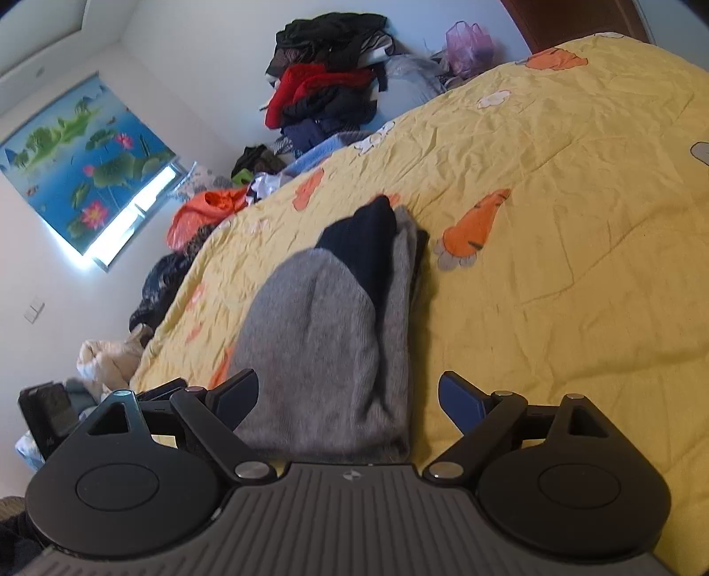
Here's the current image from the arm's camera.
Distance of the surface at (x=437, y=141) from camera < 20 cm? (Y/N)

N

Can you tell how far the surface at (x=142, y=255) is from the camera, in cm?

about 214.4 cm

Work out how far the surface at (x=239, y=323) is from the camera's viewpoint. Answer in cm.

about 50.4 cm

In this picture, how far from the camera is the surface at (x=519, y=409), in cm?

about 7.8 cm

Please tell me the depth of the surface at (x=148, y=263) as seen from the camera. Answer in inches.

about 85.5 in

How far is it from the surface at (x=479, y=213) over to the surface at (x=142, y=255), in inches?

about 99.7 in

